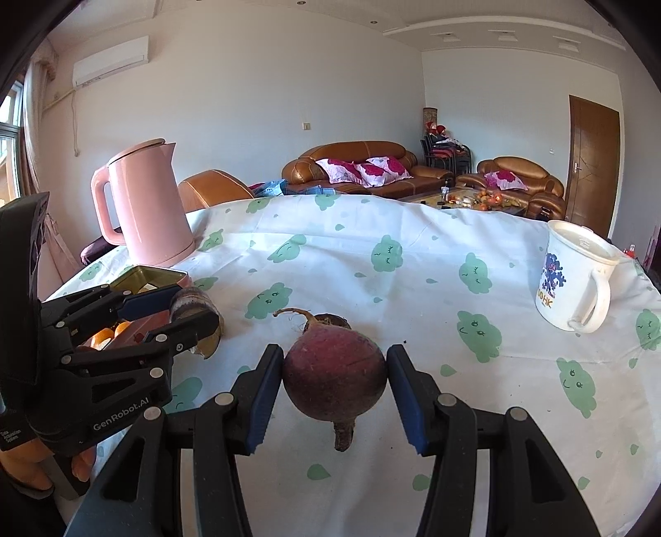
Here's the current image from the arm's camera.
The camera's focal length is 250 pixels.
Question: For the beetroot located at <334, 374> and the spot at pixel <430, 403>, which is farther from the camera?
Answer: The beetroot located at <334, 374>.

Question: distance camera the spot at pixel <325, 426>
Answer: 0.15m.

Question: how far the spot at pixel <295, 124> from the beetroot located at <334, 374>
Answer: 3.03m.

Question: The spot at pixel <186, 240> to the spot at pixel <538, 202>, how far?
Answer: 3.31m.

